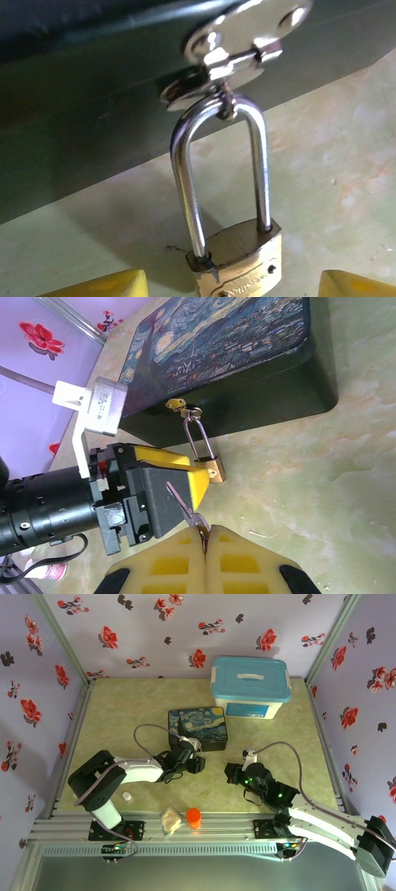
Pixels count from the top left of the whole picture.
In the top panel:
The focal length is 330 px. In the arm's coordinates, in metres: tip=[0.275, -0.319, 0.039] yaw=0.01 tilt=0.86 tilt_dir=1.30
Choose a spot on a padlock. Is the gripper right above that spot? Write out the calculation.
Padlock: pixel (235, 268)
Spot straight below the gripper: (232, 265)
Gap right in the picture ≈ 0.000 m
Gap up in the picture ≈ -0.001 m
Picture right, in the arm's axes = (cos(yaw), sin(yaw)) = (cos(0.01), sin(0.01)) = (1.000, 0.010)
Picture up, in the arm's axes = (-sin(yaw), cos(yaw)) = (-0.010, 1.000)
Move = gap right × picture right + gap up × picture up = 0.000 × (1.000, 0.010) + (-0.001) × (-0.010, 1.000) = (0.000, -0.001) m
Target = tip + move = (0.275, -0.319) + (0.000, -0.001) = (0.275, -0.320) m
Distance to move = √(0.000² + (-0.001)²) = 0.001 m
Lined up (within 0.02 m)? 0.001 < 0.02, so yes
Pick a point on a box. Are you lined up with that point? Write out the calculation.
Box: pixel (61, 131)
Spot straight below the gripper: (232, 265)
Gap right in the picture ≈ -0.044 m
Gap up in the picture ≈ 0.022 m
Picture right, in the arm's axes = (cos(yaw), sin(yaw)) = (cos(0.01), sin(0.01)) = (1.000, 0.010)
Picture up, in the arm's axes = (-sin(yaw), cos(yaw)) = (-0.010, 1.000)
Move = gap right × picture right + gap up × picture up = -0.044 × (1.000, 0.010) + 0.022 × (-0.010, 1.000) = (-0.044, 0.022) m
Target = tip + move = (0.275, -0.319) + (-0.044, 0.022) = (0.231, -0.297) m
Distance to move = √((-0.044)² + 0.022²) = 0.049 m
Lined up (within 0.02 m)? 0.049 ≥ 0.02, so no
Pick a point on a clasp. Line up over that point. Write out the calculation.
Clasp: pixel (241, 39)
Spot straight below the gripper: (232, 265)
Gap right in the picture ≈ -0.016 m, ignoring height (the point only appears right of the landing spot because of the viewpoint)
Gap up in the picture ≈ 0.034 m
Picture right, in the arm's axes = (cos(yaw), sin(yaw)) = (cos(0.01), sin(0.01)) = (1.000, 0.010)
Picture up, in the arm's axes = (-sin(yaw), cos(yaw)) = (-0.010, 1.000)
Move = gap right × picture right + gap up × picture up = -0.016 × (1.000, 0.010) + 0.034 × (-0.010, 1.000) = (-0.016, 0.034) m
Target = tip + move = (0.275, -0.319) + (-0.016, 0.034) = (0.259, -0.285) m
Distance to move = √((-0.016)² + 0.034²) = 0.038 m
Lined up before the move (within 0.02 m)? 0.038 ≥ 0.02, so no
